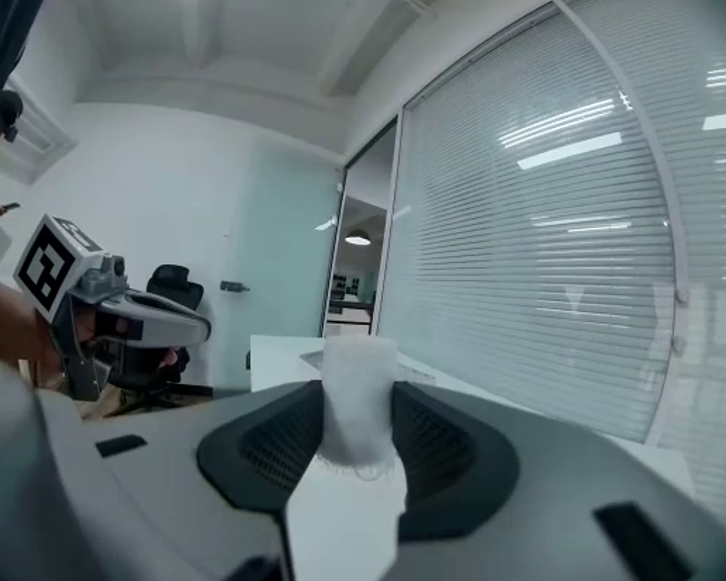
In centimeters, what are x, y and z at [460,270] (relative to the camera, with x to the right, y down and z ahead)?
(35.1, -6.8, 72.4)

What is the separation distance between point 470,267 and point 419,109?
1.042 m

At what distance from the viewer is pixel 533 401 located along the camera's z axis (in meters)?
0.444

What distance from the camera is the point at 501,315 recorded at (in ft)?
1.883

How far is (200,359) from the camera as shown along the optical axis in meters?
1.470

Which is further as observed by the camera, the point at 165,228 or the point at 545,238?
the point at 165,228

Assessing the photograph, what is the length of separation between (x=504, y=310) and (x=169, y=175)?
93.42 inches

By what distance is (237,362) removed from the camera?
1607 mm

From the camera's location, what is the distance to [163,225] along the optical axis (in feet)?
4.199

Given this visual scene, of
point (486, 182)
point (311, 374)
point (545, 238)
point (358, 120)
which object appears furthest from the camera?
point (358, 120)

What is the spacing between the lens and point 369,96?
1.606m

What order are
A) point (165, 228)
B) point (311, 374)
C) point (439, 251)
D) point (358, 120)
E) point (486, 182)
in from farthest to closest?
point (358, 120) > point (165, 228) > point (439, 251) > point (486, 182) > point (311, 374)

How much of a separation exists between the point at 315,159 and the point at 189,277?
1.557 metres

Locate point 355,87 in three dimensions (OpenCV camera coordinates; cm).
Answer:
(-7.3, -239.8, 191.3)

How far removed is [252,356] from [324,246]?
4.789ft

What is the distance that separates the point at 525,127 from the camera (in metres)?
0.500

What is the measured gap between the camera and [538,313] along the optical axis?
0.481 metres

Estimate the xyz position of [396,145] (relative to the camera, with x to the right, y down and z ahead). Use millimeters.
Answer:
(213, -904, 1159)

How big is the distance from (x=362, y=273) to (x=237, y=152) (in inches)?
68.12

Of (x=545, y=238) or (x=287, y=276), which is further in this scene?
(x=287, y=276)

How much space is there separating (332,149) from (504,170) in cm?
188.7

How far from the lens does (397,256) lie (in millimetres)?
1049

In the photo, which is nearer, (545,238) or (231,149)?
(545,238)
